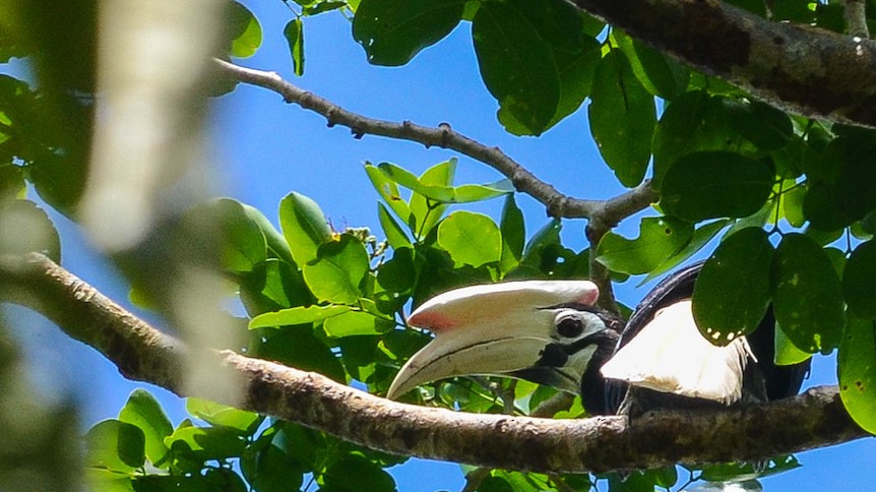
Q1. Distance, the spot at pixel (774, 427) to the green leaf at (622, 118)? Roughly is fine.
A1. About 1 ft.

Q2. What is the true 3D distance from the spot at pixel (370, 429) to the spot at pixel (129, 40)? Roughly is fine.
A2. About 3 ft.

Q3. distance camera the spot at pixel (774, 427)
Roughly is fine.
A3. About 6 ft.

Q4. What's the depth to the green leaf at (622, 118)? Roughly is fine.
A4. About 5 ft.

